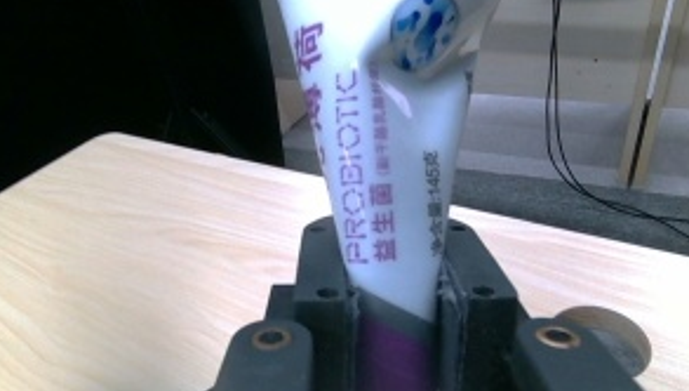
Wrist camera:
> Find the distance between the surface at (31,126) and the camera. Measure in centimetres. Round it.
112
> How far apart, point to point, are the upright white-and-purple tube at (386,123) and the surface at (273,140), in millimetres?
1555
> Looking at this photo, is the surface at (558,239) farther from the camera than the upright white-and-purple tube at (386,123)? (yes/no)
Yes.
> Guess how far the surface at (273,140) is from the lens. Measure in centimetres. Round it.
161
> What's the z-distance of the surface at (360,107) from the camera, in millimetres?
76
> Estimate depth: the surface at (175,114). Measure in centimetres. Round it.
153
